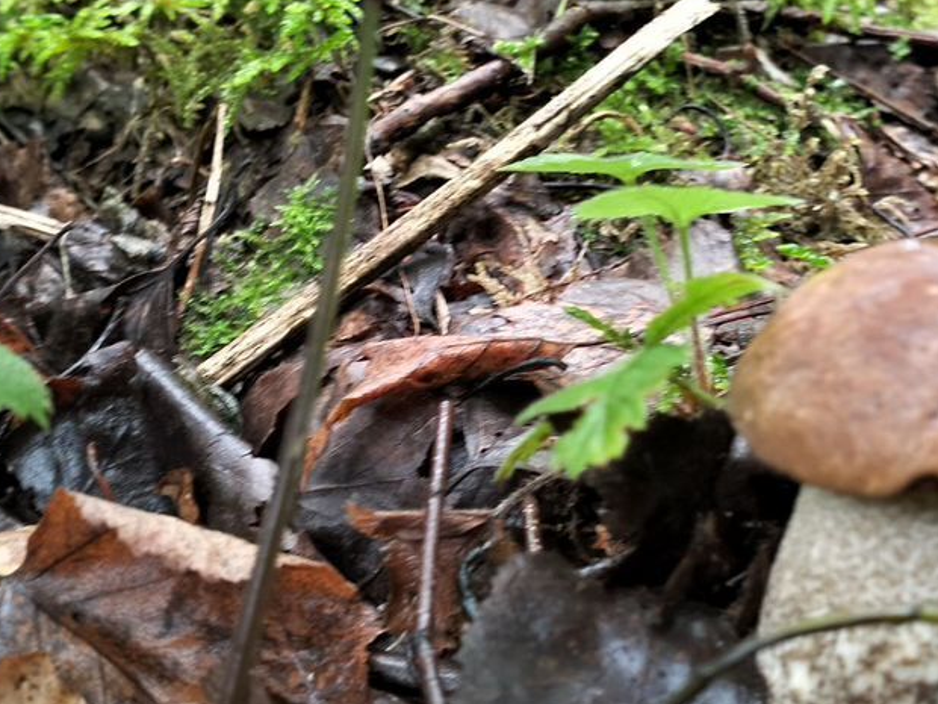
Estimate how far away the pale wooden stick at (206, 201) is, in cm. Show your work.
Edges: (226, 103), (184, 314)
True span ≈ 5.4 cm
Span in the image = √((226 - 184)² + (314 - 103)²) = 215 px
Focal length ≈ 1410 px
Depth = focal length × true span / span in the image = 1410 × 5.4 / 215 = 35.4 cm
